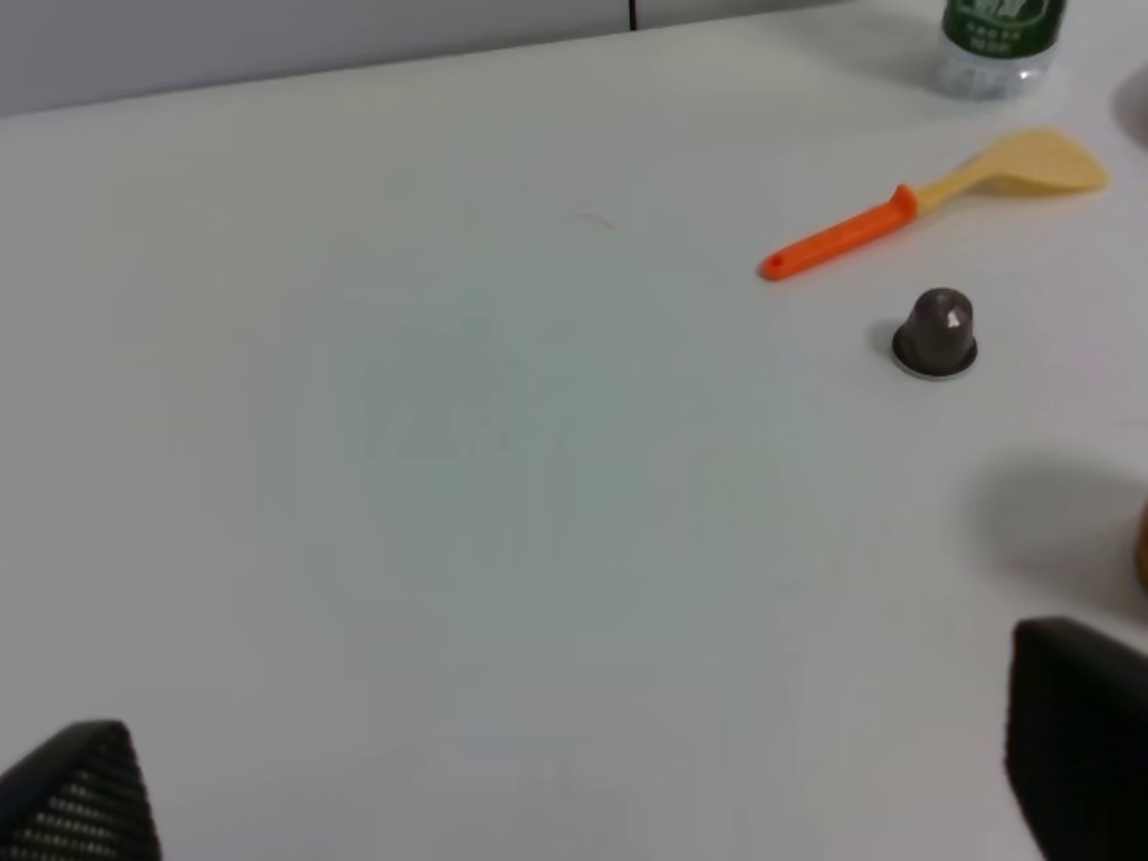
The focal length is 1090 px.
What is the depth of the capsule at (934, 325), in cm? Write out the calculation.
Physical span ≈ 3.9 cm
Edges: (934, 289), (934, 377)
Span in pixels = 377 - 289 = 88 px
Depth = focal length · physical span / span in pixels = 1090 · 3.9 / 88 = 48.3 cm
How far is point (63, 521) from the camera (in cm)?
46.8
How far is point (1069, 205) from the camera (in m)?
0.54
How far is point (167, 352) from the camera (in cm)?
53.1
